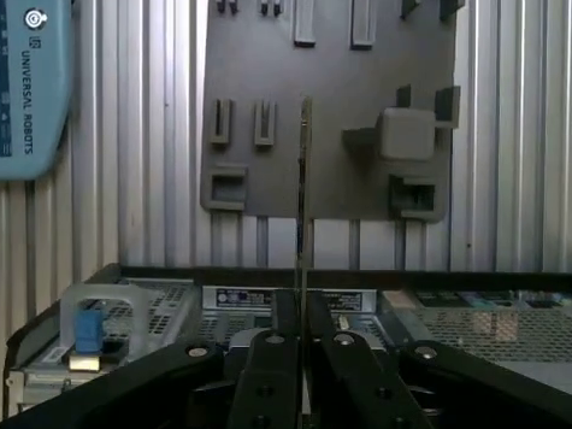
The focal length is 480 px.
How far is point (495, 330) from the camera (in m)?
0.306
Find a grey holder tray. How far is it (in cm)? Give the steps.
Location: (353, 34)
Edge pixels: (204, 83), (459, 93)
Size in the image = √((459 − 204)² + (93 − 83)²) = 255 px
Real size ≈ 20.2 cm
Depth = focal length × real size / size in the image = 480 × 20.2 / 255 = 38.0 cm
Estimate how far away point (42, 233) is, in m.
0.403
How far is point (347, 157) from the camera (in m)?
0.397
